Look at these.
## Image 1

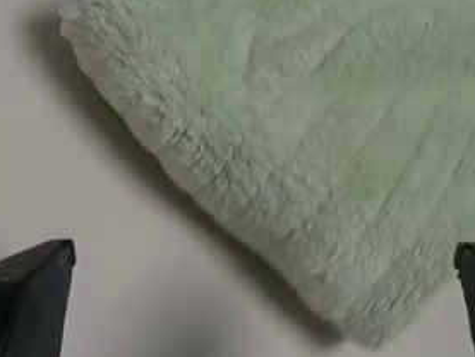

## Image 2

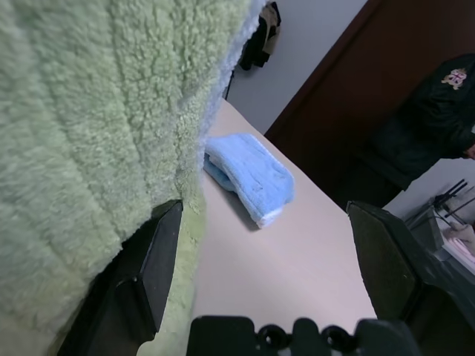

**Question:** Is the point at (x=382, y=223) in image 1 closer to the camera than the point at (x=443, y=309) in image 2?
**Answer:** no

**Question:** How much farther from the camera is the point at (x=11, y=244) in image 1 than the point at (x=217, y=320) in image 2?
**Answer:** 9.9 cm

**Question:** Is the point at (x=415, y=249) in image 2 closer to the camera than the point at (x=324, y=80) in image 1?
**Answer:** yes

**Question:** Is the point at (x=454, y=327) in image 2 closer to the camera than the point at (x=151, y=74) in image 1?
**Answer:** yes

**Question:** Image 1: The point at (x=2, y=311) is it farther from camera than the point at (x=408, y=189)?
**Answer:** no

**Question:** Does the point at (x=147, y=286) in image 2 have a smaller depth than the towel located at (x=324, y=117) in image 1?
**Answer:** yes

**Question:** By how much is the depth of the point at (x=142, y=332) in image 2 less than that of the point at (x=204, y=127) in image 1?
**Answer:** 10.0 cm

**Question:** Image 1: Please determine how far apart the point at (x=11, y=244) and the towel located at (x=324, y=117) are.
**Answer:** about 9.6 cm

